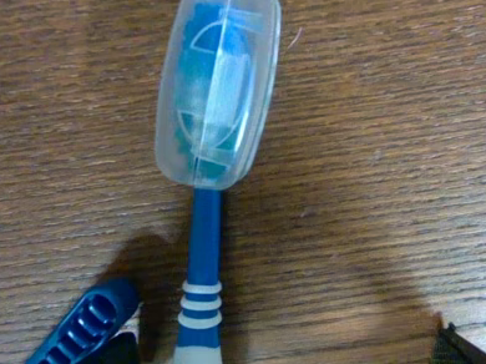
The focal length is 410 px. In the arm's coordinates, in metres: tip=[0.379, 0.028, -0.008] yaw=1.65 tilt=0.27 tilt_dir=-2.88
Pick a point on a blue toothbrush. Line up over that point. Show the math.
Blue toothbrush: pixel (202, 272)
Where the gripper would land: (284, 346)
Error right in the picture ≈ -0.017 m
Error up in the picture ≈ 0.021 m
Picture right, in the arm's axes = (cos(yaw), sin(yaw)) = (cos(1.65), sin(1.65)) = (-0.079, 0.997)
Picture up, in the arm's axes = (-sin(yaw), cos(yaw)) = (-0.997, -0.079)
Move = error right · picture right + error up · picture up = -0.017 · (-0.079, 0.997) + 0.021 · (-0.997, -0.079) = (-0.020, -0.019) m
New position = tip + move = (0.379, 0.028) + (-0.020, -0.019) = (0.359, 0.009) m
Length of the move = √((-0.020)² + (-0.019)²) = 0.028 m
Lined up before the move (within 0.02 m)? 0.028 ≥ 0.02, so no
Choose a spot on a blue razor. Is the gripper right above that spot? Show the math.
Blue razor: pixel (57, 352)
Where the gripper would land: (284, 346)
Error right in the picture ≈ -0.055 m
Error up in the picture ≈ -0.002 m
Picture right, in the arm's axes = (cos(yaw), sin(yaw)) = (cos(1.65), sin(1.65)) = (-0.079, 0.997)
Picture up, in the arm's axes = (-sin(yaw), cos(yaw)) = (-0.997, -0.079)
Move = error right · picture right + error up · picture up = -0.055 · (-0.079, 0.997) + (-0.002) · (-0.997, -0.079) = (0.006, -0.055) m
New position = tip + move = (0.379, 0.028) + (0.006, -0.055) = (0.385, -0.027) m
Length of the move = √(0.006² + (-0.055)²) = 0.055 m
Lined up (within 0.02 m)? 0.055 ≥ 0.02, so no
